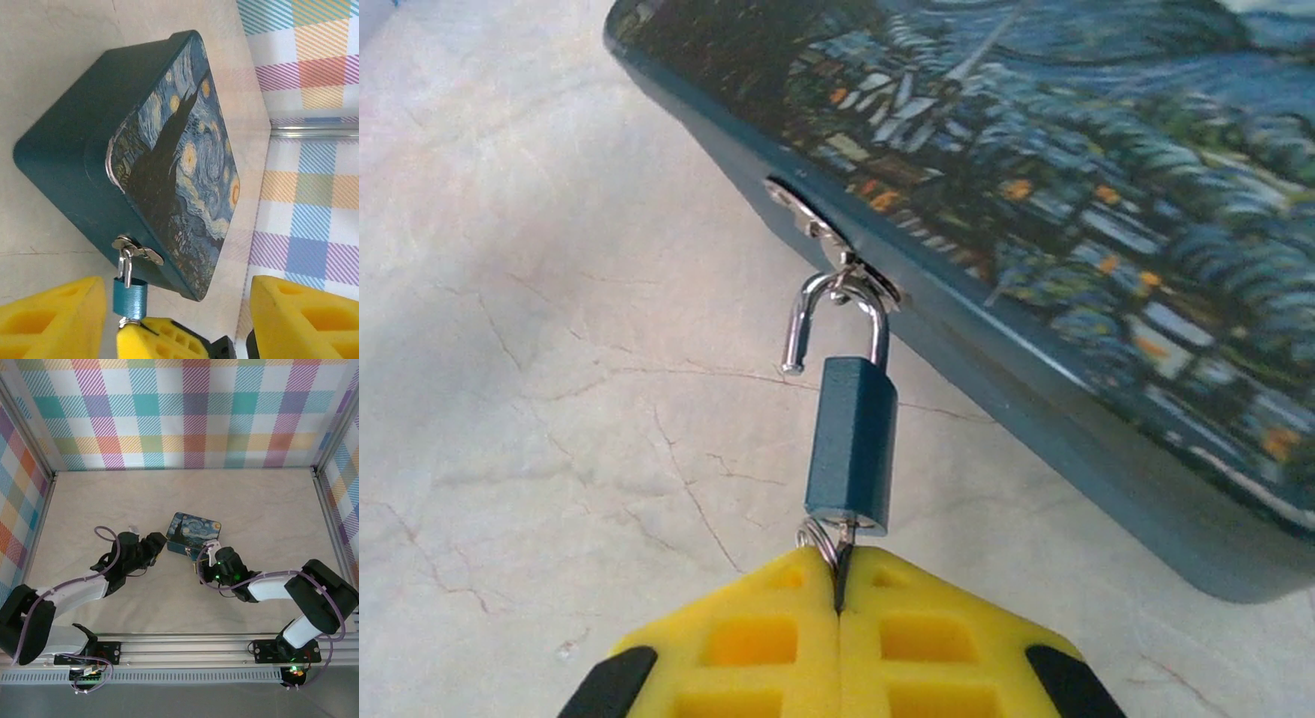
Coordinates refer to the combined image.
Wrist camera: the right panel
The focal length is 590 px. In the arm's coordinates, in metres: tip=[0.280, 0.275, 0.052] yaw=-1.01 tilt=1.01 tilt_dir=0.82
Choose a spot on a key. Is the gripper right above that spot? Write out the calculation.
Key: at (842, 552)
Going straight down, the gripper lands at: (914, 608)
Error right in the picture ≈ 0.004 m
Error up in the picture ≈ 0.004 m
Picture right, in the arm's axes = (cos(yaw), sin(yaw)) = (cos(-1.01), sin(-1.01)) = (0.532, -0.847)
Picture up, in the arm's axes = (-sin(yaw), cos(yaw)) = (0.847, 0.532)
Move = error right * picture right + error up * picture up = 0.004 * (0.532, -0.847) + 0.004 * (0.847, 0.532) = (0.006, -0.001) m
Target = tip + move = (0.280, 0.275) + (0.006, -0.001) = (0.286, 0.274) m
Length of the move = sqrt(0.006^2 + (-0.001)^2) = 0.006 m
Lined up (within 0.02 m)? 0.006 < 0.02, so yes
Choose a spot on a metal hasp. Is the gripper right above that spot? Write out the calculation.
Metal hasp: at (837, 262)
Going straight down, the gripper lands at: (914, 608)
Error right in the picture ≈ 0.005 m, after correcting for the viewing angle (in raw pixels, the point is left of the landing spot)
Error up in the picture ≈ 0.053 m
Picture right, in the arm's axes = (cos(yaw), sin(yaw)) = (cos(-1.01), sin(-1.01)) = (0.532, -0.847)
Picture up, in the arm's axes = (-sin(yaw), cos(yaw)) = (0.847, 0.532)
Move = error right * picture right + error up * picture up = 0.005 * (0.532, -0.847) + 0.053 * (0.847, 0.532) = (0.048, 0.024) m
Target = tip + move = (0.280, 0.275) + (0.048, 0.024) = (0.328, 0.299) m
Length of the move = sqrt(0.048^2 + 0.024^2) = 0.054 m
Lined up (within 0.02 m)? 0.054 >= 0.02, so no
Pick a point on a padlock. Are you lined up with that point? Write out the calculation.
Padlock: at (853, 441)
Going straight down, the gripper lands at: (914, 608)
Error right in the picture ≈ 0.007 m, after correcting for the viewing angle (in raw pixels, the point is left of the landing spot)
Error up in the picture ≈ 0.019 m
Picture right, in the arm's axes = (cos(yaw), sin(yaw)) = (cos(-1.01), sin(-1.01)) = (0.532, -0.847)
Picture up, in the arm's axes = (-sin(yaw), cos(yaw)) = (0.847, 0.532)
Move = error right * picture right + error up * picture up = 0.007 * (0.532, -0.847) + 0.019 * (0.847, 0.532) = (0.020, 0.004) m
Target = tip + move = (0.280, 0.275) + (0.020, 0.004) = (0.300, 0.279) m
Length of the move = sqrt(0.020^2 + 0.004^2) = 0.02040 m
Lined up (within 0.02 m)? 0.02040 >= 0.02, so no
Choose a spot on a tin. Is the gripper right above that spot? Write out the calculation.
Tin: at (1076, 225)
Going straight down, the gripper lands at: (914, 608)
Error right in the picture ≈ 0.043 m
Error up in the picture ≈ 0.033 m
Picture right, in the arm's axes = (cos(yaw), sin(yaw)) = (cos(-1.01), sin(-1.01)) = (0.532, -0.847)
Picture up, in the arm's axes = (-sin(yaw), cos(yaw)) = (0.847, 0.532)
Move = error right * picture right + error up * picture up = 0.043 * (0.532, -0.847) + 0.033 * (0.847, 0.532) = (0.051, -0.019) m
Target = tip + move = (0.280, 0.275) + (0.051, -0.019) = (0.331, 0.256) m
Length of the move = sqrt(0.051^2 + (-0.019)^2) = 0.054 m
Lined up (within 0.02 m)? 0.054 >= 0.02, so no
